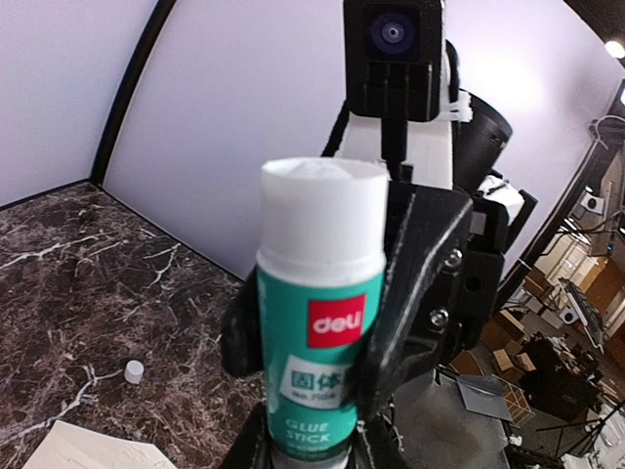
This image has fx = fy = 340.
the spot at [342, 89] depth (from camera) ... 62 centimetres
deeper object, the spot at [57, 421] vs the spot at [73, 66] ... The spot at [73, 66]
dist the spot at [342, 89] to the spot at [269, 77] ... 15 centimetres
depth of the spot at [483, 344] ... 324 centimetres
